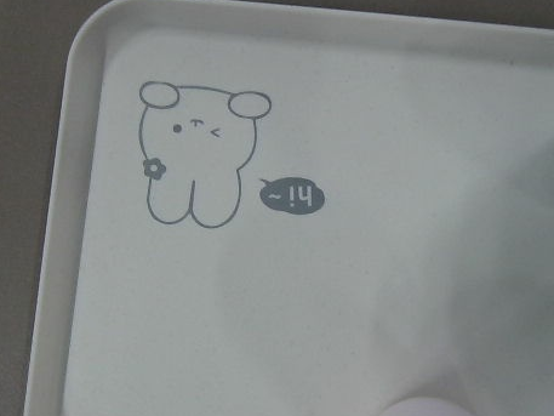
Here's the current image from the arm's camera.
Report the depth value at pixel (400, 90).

Somewhere near 24.2 centimeters.

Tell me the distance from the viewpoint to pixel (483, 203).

I'd say 23.8 centimeters.

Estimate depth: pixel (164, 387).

Its depth is about 25.6 centimeters.

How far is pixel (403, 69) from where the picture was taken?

Close to 24.2 centimeters.

